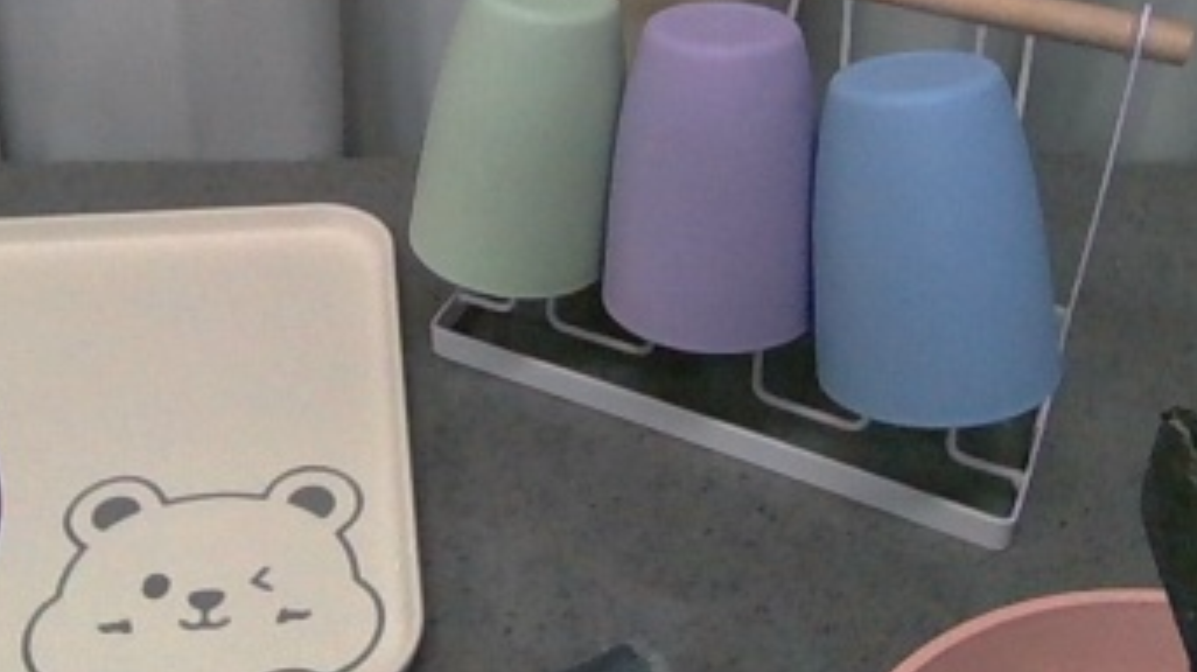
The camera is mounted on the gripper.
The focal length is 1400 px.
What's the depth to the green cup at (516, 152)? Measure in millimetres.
481 millimetres
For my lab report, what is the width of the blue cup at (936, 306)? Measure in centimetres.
6.8 centimetres
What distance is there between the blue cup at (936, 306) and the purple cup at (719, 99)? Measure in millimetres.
91 millimetres
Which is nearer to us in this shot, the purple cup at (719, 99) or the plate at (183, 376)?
the purple cup
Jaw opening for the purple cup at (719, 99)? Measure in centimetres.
6.4 centimetres
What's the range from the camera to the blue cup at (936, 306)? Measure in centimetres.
42.4 centimetres
